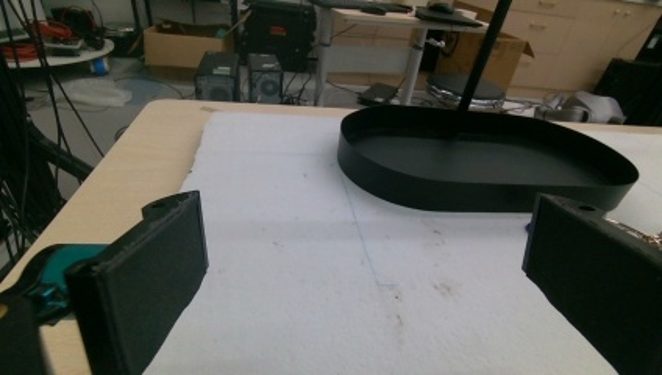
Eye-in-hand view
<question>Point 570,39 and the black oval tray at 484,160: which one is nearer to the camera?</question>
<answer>The black oval tray at 484,160</answer>
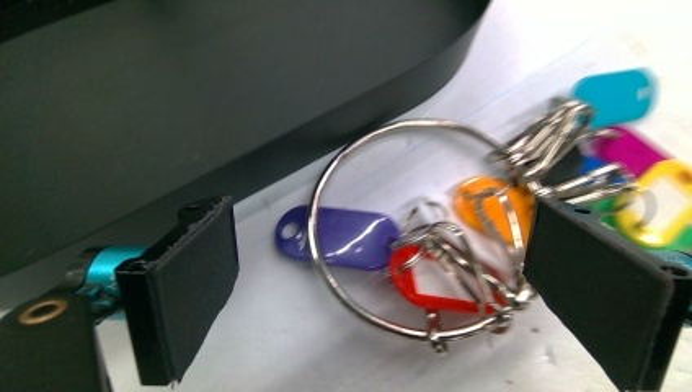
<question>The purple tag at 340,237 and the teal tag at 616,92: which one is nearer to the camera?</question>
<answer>The purple tag</answer>
